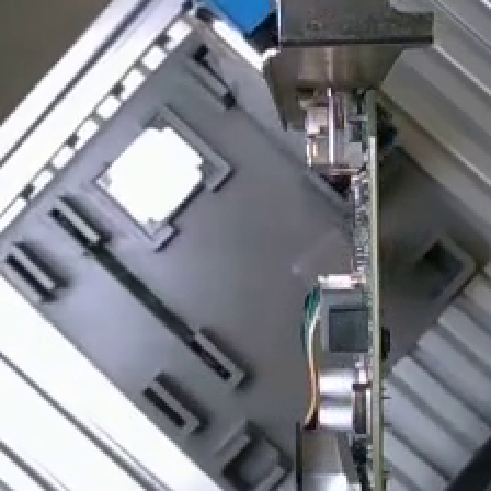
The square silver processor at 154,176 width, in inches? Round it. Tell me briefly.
The square silver processor at 154,176 measures 2 in across.
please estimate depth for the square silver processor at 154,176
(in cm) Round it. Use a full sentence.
From where the picture was taken, the square silver processor at 154,176 is about 49 cm away.
